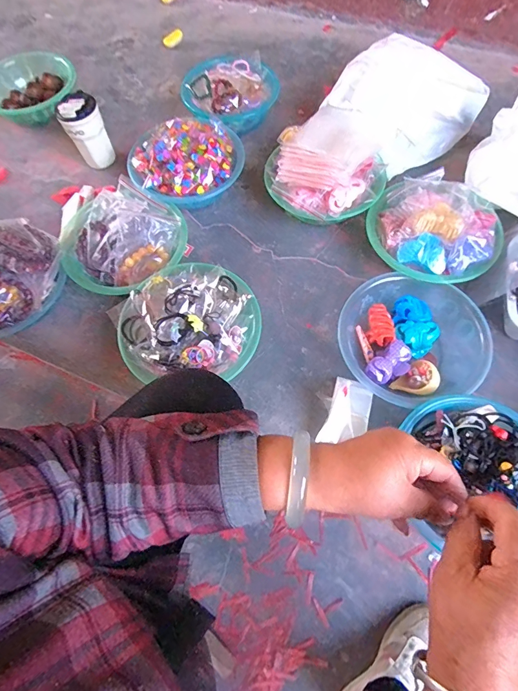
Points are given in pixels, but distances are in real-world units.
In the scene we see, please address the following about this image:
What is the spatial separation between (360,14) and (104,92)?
774mm

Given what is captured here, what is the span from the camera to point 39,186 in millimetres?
969

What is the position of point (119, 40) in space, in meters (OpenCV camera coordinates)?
(-0.398, -0.873, 1.083)

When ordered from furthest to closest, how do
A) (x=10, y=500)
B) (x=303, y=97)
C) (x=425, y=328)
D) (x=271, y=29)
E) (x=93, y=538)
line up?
(x=271, y=29)
(x=303, y=97)
(x=425, y=328)
(x=93, y=538)
(x=10, y=500)

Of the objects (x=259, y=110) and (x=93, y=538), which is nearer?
(x=93, y=538)

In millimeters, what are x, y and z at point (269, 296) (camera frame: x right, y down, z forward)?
(21, -97, 742)

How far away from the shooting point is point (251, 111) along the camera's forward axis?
0.86m

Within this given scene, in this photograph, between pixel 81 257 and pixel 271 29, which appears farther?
pixel 271 29

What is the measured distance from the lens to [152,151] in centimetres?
76.5

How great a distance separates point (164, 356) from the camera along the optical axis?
0.61 meters

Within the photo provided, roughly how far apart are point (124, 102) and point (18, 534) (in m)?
1.15

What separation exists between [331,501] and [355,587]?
550mm

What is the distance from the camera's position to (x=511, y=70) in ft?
3.42

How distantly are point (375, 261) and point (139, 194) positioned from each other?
49.7 centimetres

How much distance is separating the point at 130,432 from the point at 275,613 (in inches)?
22.56

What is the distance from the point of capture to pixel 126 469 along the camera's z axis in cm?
29.8

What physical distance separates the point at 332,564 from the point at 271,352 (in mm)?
419

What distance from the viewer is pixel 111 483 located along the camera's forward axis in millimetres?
292

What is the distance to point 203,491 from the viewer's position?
291 mm

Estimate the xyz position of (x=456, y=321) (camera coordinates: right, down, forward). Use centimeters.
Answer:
(35.0, -4.2, 67.1)

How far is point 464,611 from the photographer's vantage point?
233mm

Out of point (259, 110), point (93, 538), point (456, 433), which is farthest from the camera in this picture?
point (259, 110)

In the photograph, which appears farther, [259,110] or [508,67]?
[508,67]
